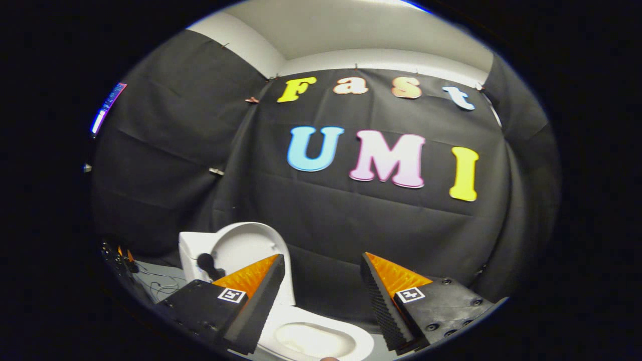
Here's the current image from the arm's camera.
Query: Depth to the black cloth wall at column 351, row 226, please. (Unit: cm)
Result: approx. 72.8 cm
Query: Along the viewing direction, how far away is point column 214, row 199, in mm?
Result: approx. 1047 mm
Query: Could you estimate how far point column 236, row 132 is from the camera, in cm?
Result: approx. 114.7 cm
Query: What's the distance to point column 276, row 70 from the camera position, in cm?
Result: approx. 145.1 cm
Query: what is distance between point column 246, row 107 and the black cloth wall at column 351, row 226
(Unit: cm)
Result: approx. 139.0 cm
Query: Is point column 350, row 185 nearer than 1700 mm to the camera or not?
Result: yes
